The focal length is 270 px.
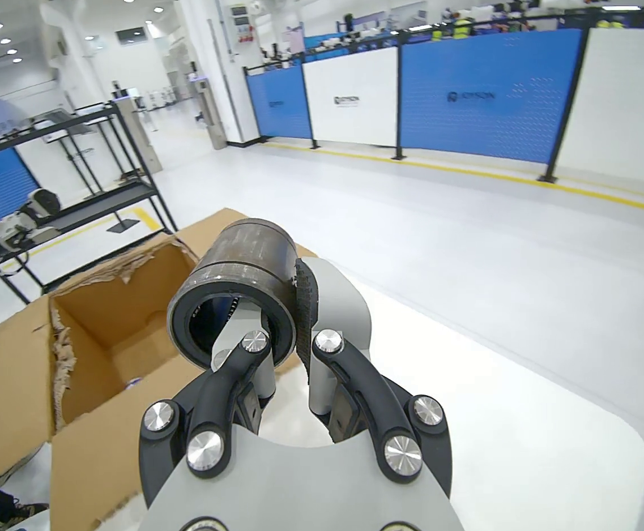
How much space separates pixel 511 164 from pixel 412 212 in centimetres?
121.0

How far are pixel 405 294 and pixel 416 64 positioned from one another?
224.6cm

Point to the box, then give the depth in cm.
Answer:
[41,339], 33.3 cm

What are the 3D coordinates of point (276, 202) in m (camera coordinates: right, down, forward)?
(-0.474, -0.573, 2.572)

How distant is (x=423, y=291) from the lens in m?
1.42

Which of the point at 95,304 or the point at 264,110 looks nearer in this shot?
the point at 95,304

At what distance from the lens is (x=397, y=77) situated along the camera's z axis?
2.60 m

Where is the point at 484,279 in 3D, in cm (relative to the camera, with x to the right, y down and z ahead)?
(83.3, 8.2, 143.0)

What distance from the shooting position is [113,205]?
47.66 inches

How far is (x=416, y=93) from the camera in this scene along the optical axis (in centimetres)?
256.5

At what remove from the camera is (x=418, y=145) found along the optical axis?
2.82 metres

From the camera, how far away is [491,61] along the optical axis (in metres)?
2.03

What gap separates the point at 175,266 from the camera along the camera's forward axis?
52.9 centimetres

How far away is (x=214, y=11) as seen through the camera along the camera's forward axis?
3.34 m

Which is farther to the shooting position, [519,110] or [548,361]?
[519,110]

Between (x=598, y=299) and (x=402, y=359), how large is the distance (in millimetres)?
1423

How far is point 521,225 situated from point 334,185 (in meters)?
1.59

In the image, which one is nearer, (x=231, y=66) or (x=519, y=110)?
(x=519, y=110)
